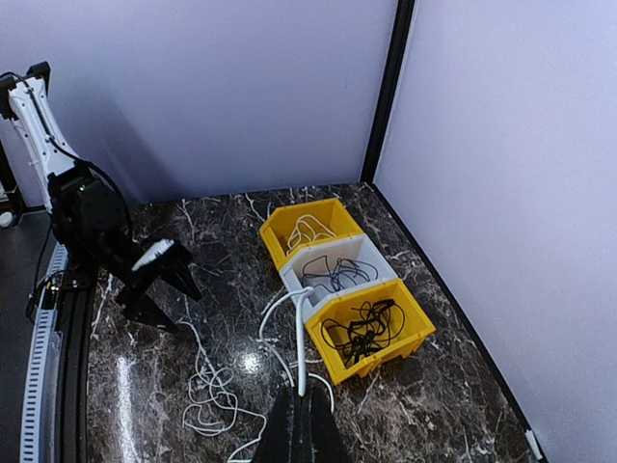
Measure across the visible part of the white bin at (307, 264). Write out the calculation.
True span ≈ 17.7 cm
Edge pixels: (293, 291), (377, 250)
Apparent span = √((377 − 293)² + (291 − 250)²) = 93 px
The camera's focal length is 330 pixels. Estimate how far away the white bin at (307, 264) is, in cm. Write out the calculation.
Depth = focal length × true span ÷ apparent span = 330 × 17.7 ÷ 93 = 62.8 cm
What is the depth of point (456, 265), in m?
0.66
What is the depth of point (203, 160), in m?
0.80
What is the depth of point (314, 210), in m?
0.71
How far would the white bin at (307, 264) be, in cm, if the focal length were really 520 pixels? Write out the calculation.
Depth = focal length × true span ÷ apparent span = 520 × 17.7 ÷ 93 = 99.0 cm
